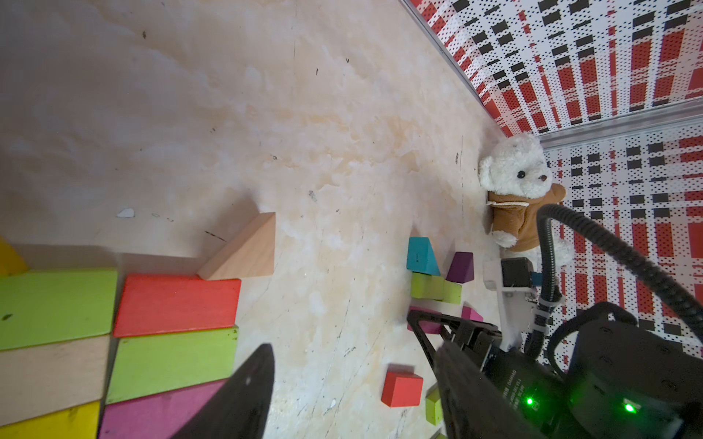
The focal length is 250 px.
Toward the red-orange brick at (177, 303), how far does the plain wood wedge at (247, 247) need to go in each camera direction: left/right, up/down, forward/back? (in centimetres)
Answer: left: 3.5 cm, then down: 2.9 cm, then back: 1.5 cm
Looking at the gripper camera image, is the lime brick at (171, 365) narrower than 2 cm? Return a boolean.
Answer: false
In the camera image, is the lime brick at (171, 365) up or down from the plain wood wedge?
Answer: down
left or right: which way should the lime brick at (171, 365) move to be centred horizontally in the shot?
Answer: right
